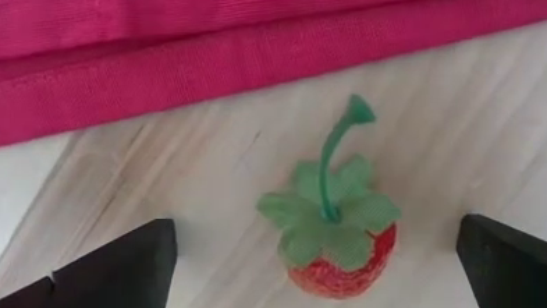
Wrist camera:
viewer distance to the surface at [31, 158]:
4.1 inches
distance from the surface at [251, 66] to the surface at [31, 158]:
2.2 inches
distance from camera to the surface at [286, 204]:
4.1 inches
